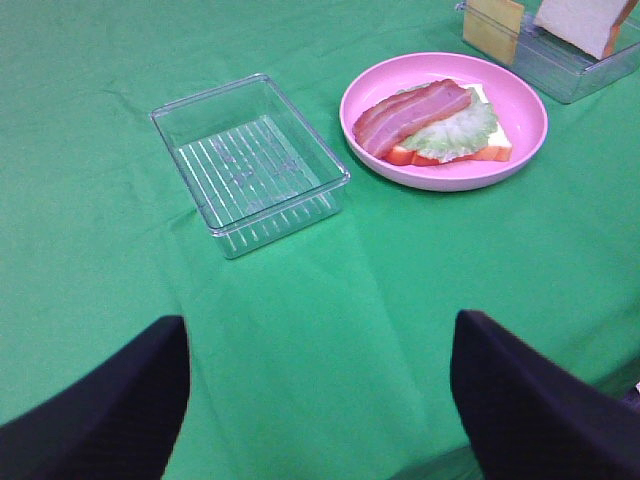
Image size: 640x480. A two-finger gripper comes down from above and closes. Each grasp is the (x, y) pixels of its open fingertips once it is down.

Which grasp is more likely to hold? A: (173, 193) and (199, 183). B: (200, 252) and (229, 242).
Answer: A

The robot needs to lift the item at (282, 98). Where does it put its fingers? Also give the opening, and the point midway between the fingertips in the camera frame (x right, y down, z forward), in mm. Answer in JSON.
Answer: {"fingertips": [[282, 148], [321, 132]], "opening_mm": 47, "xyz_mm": [-17, -81, 515]}

